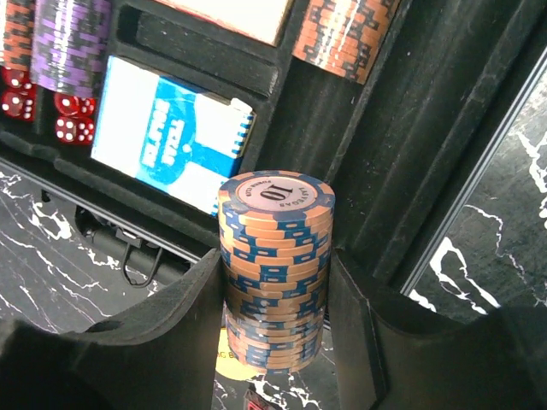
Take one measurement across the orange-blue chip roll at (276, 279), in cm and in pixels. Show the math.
Actual span ≈ 7.6 cm
Edge pixels: (276, 170), (276, 371)
Span in the image = 371 − 170 = 201 px
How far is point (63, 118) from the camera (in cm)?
24.1
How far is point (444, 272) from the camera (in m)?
0.23
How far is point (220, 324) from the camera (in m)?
0.13
